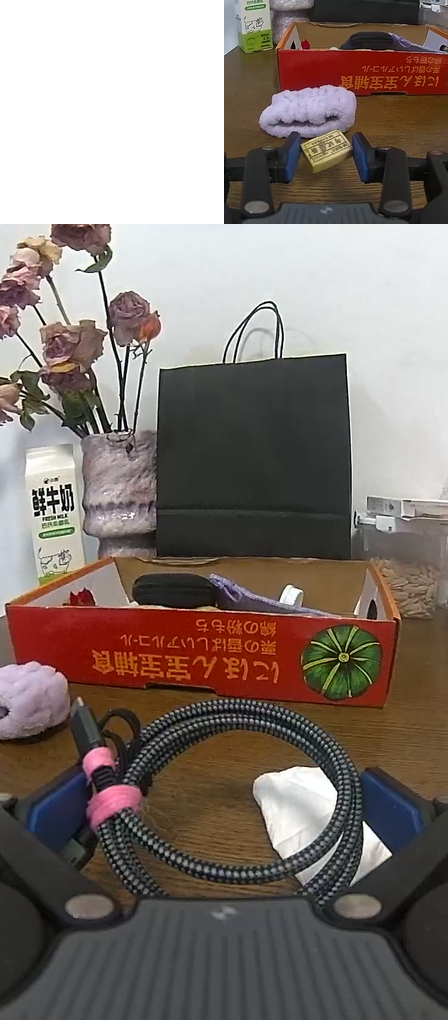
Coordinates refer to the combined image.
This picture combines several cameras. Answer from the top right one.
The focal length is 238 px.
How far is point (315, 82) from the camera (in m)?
0.333
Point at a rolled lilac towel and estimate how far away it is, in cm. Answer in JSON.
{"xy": [308, 111], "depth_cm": 23.4}
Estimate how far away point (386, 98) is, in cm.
34.3
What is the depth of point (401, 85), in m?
0.340
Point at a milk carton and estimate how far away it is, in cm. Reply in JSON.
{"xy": [252, 4], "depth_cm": 50.3}
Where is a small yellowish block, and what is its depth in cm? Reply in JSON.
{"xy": [325, 149], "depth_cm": 13.8}
